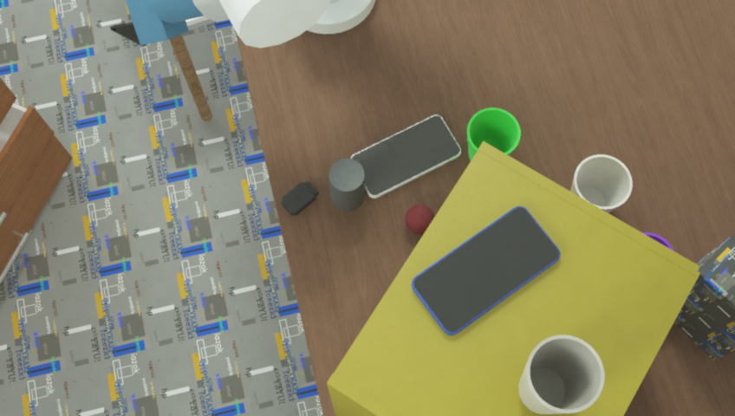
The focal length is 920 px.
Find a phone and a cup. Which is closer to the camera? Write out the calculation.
Phone: at (406, 155), depth ≈ 124.1 cm
Cup: at (562, 376), depth ≈ 86.4 cm
Compare the depths: 86.4 < 124.1
Answer: cup
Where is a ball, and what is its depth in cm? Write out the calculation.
Pixel: (419, 218)
Edges: (410, 230), (426, 205)
Span in pixels = √((426 - 410)² + (230 - 205)²) = 30 px
Physical span ≈ 3.8 cm
Distance from the camera = focal length · physical span / span in pixels = 920 · 3.8 / 30 = 116.5 cm
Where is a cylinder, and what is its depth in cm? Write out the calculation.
Pixel: (347, 185)
Edges: (330, 185), (364, 185)
Span in pixels = 364 - 330 = 34 px
Physical span ≈ 4.2 cm
Distance from the camera = focal length · physical span / span in pixels = 920 · 4.2 / 34 = 113.6 cm
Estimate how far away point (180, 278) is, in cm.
214.8
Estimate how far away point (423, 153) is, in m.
1.242
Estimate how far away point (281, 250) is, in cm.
217.0
